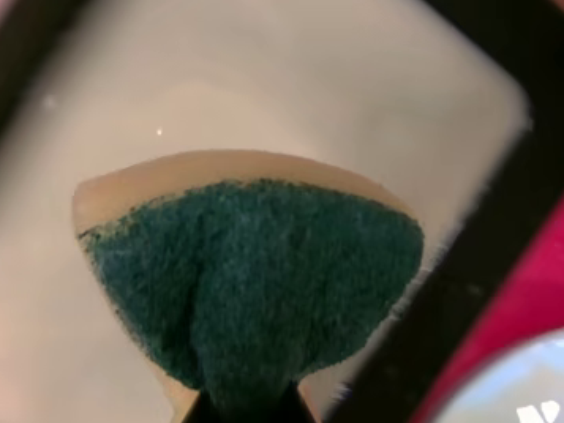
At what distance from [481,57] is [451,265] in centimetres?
8.6

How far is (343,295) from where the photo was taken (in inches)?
3.12

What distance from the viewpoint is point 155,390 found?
204 mm

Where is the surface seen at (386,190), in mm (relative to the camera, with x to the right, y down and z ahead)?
(42, -9, 213)

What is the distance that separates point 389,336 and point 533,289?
0.072 m

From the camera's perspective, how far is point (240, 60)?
197 mm

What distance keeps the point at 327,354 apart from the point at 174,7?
154 mm

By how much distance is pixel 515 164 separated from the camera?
214mm

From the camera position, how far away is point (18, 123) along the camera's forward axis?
0.183 metres

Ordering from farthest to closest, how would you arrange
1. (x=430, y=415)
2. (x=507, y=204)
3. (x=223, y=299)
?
1. (x=430, y=415)
2. (x=507, y=204)
3. (x=223, y=299)

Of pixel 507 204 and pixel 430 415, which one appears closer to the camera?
pixel 507 204

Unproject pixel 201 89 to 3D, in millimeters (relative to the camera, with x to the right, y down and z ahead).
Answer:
(-31, -47, 196)

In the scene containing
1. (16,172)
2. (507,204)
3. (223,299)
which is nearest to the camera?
(223,299)

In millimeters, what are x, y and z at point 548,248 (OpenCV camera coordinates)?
(118, 17, 232)

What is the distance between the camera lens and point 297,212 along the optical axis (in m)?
0.076

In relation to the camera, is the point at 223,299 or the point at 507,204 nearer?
the point at 223,299

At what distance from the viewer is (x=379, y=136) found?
0.211m

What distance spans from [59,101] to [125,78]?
0.085ft

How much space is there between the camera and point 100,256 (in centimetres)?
7.1

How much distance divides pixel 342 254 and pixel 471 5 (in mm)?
157

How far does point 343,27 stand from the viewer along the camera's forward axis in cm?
20.3

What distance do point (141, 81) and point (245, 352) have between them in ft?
0.473

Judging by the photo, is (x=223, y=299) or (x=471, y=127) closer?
(x=223, y=299)
